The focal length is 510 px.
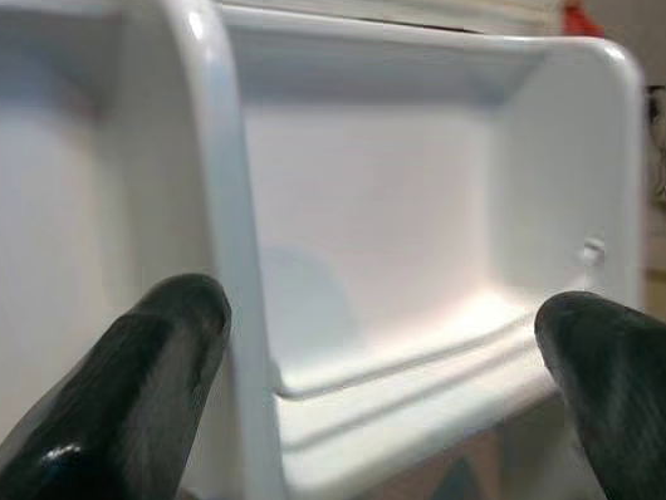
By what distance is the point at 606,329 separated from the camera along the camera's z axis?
0.08 metres

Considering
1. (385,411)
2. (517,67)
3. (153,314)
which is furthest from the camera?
(517,67)

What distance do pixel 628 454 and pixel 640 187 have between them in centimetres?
18.2

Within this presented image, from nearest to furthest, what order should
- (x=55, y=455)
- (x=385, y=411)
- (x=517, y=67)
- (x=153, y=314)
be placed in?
(x=55, y=455)
(x=153, y=314)
(x=385, y=411)
(x=517, y=67)

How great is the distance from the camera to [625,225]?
0.22 m

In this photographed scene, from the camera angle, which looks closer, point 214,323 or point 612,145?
point 214,323

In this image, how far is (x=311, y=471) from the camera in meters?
0.14

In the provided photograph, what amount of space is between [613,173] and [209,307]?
0.20 metres

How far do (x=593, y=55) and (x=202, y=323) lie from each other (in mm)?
211

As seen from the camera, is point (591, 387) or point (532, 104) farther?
point (532, 104)

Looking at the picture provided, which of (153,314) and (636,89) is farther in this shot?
(636,89)

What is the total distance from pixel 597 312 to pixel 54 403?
0.08 m

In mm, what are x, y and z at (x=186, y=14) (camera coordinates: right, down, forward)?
(-32, -52, 112)

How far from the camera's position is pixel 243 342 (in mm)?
112

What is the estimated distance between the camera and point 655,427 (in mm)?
66

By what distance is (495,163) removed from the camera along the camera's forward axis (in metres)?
0.25

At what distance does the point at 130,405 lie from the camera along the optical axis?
6.3 centimetres

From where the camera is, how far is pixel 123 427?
61 mm

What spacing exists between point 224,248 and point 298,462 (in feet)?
0.21

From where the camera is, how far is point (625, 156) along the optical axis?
0.702ft

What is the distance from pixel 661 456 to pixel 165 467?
0.07m

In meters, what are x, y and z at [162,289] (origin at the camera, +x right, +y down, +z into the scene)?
(-0.030, 0.007, 0.091)

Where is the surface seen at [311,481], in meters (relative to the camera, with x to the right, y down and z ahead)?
(-0.006, 0.060, 0.132)
